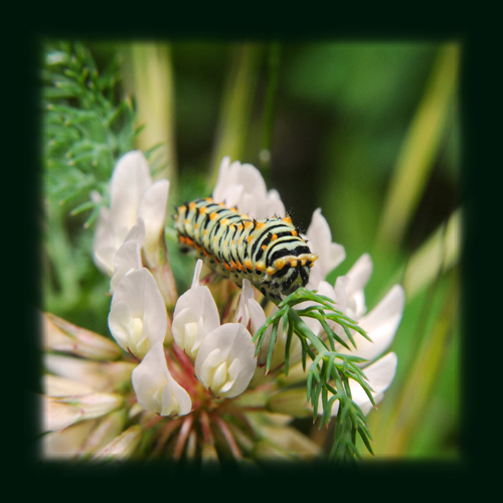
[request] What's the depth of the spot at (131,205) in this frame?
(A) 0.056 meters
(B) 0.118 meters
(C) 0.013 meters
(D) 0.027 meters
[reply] (A)
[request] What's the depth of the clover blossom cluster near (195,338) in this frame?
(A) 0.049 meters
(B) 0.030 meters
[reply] (A)
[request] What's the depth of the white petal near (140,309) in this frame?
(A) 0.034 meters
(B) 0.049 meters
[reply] (B)
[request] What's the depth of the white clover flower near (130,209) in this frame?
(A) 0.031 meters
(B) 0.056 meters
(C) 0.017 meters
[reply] (B)
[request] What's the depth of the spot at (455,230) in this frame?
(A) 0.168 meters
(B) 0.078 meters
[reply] (B)
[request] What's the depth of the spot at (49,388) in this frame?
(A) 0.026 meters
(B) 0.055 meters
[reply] (B)
